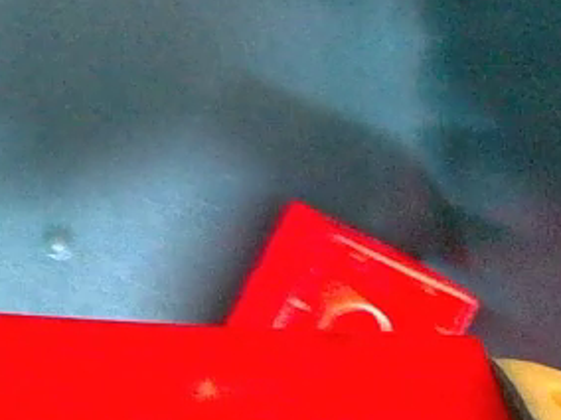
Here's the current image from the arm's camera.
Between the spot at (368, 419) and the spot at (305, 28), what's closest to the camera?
spot at (368, 419)
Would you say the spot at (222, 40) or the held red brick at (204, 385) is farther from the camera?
spot at (222, 40)
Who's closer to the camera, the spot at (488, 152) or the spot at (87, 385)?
spot at (87, 385)
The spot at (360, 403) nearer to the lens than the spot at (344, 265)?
Yes
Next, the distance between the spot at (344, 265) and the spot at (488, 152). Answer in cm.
3.2
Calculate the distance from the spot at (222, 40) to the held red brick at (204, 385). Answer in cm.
8.2
